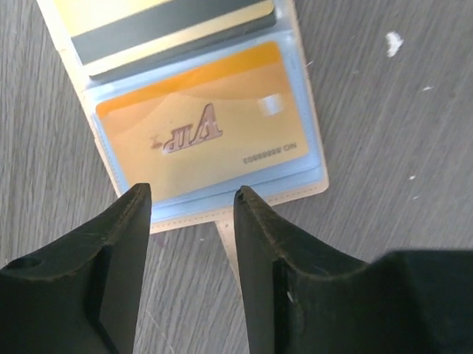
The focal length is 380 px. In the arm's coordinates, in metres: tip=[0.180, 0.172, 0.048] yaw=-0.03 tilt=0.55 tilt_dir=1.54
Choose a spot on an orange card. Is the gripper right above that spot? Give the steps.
Orange card: pixel (207, 127)
Where the gripper would land: (190, 163)
Offset right in the picture ≈ 0.007 m
Offset up in the picture ≈ 0.017 m
Picture right, in the arm's axes = (cos(yaw), sin(yaw)) = (cos(-0.03), sin(-0.03)) = (1.000, -0.030)
Picture up, in the arm's axes = (-sin(yaw), cos(yaw)) = (0.030, 1.000)
Move = offset right * picture right + offset up * picture up = 0.007 * (1.000, -0.030) + 0.017 * (0.030, 1.000) = (0.008, 0.017) m
Goal = tip + move = (0.180, 0.172) + (0.008, 0.017) = (0.188, 0.189) m
Distance to move = sqrt(0.008^2 + 0.017^2) = 0.019 m
Lined up (within 0.02 m)? 0.019 < 0.02, so yes
